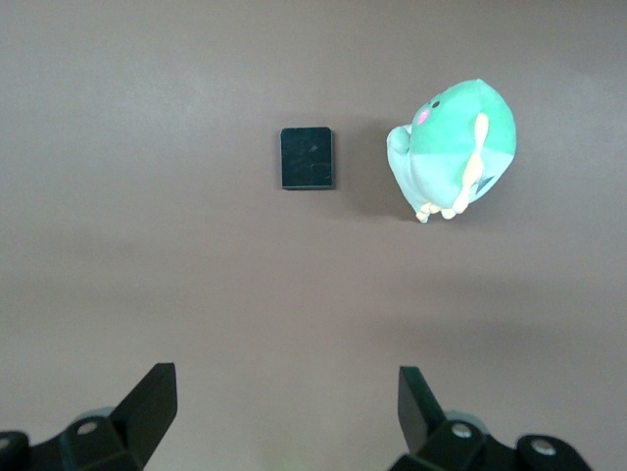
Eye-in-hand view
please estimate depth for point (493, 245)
55 centimeters

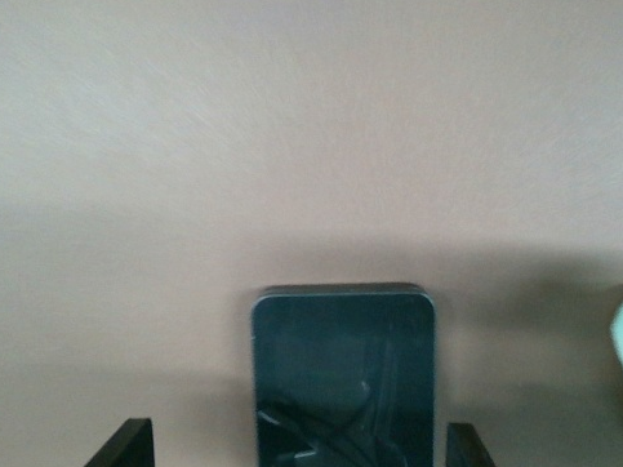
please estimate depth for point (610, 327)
20 centimeters

